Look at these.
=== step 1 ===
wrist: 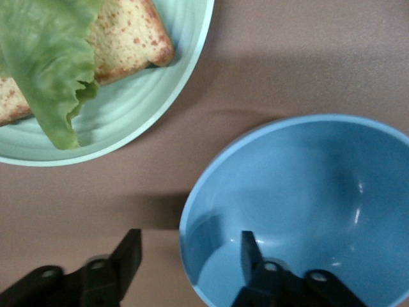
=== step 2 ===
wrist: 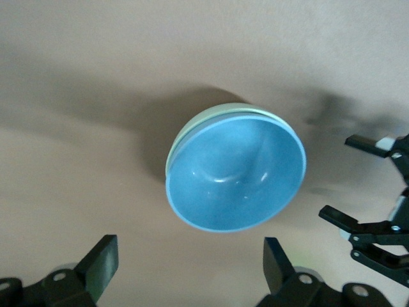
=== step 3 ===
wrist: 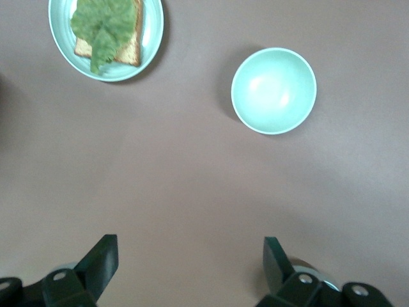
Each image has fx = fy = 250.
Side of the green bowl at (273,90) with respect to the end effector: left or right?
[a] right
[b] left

[a]

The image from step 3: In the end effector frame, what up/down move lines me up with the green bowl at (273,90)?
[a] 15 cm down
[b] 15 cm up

[b]

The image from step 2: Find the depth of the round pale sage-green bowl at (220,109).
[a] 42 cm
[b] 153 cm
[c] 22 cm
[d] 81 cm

[c]

